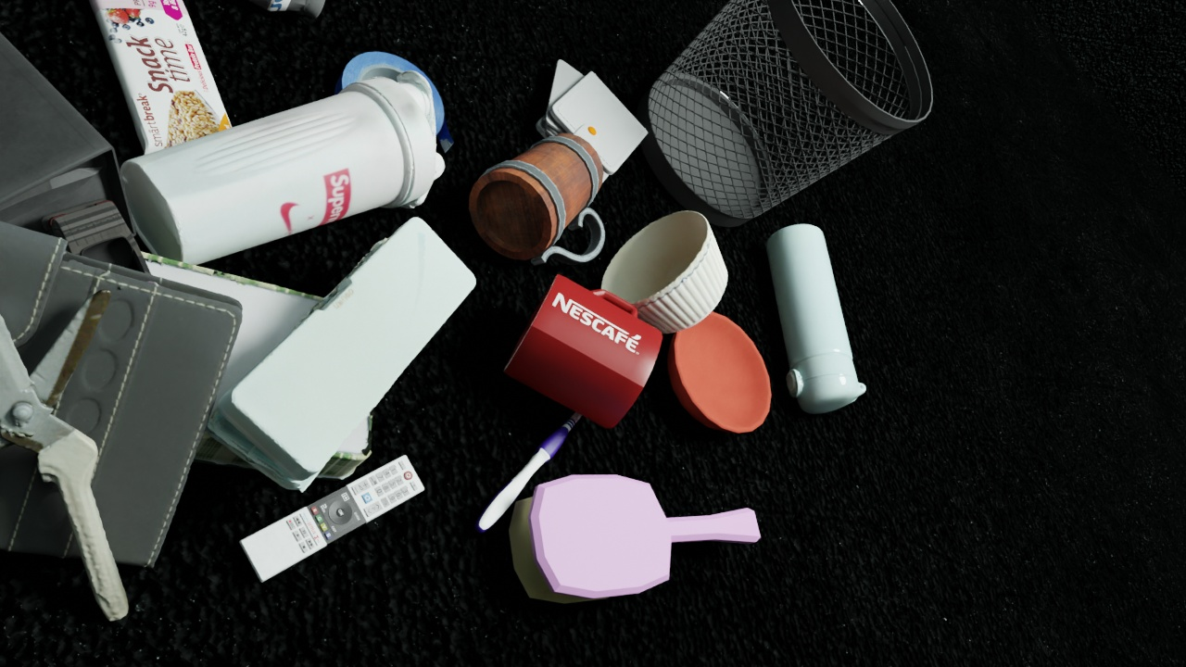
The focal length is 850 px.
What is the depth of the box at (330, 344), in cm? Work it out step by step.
Edge pixels: (453, 252), (246, 460)
Physical span parallel to the image plane ≈ 18.4 cm
Apparent span = √((453 - 246)² + (460 - 252)²) = 293 px
Depth = focal length × physical span / apparent span = 850 × 18.4 / 293 = 53.4 cm
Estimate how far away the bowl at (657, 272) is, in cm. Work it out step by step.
Edge pixels: (709, 223), (639, 315)
Physical span parallel to the image plane ≈ 10.5 cm
Apparent span = √((709 - 639)² + (315 - 223)²) = 116 px
Depth = focal length × physical span / apparent span = 850 × 10.5 / 116 = 76.9 cm
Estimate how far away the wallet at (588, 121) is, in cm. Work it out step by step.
Edge pixels: (555, 72), (646, 135)
Physical span parallel to the image plane ≈ 11.1 cm
Apparent span = √((646 - 555)² + (135 - 72)²) = 111 px
Depth = focal length × physical span / apparent span = 850 × 11.1 / 111 = 85.0 cm
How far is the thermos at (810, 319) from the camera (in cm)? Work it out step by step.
Edge pixels: (783, 227), (833, 411)
Physical span parallel to the image plane ≈ 20.5 cm
Apparent span = √((833 - 783)² + (411 - 227)²) = 191 px
Depth = focal length × physical span / apparent span = 850 × 20.5 / 191 = 91.2 cm
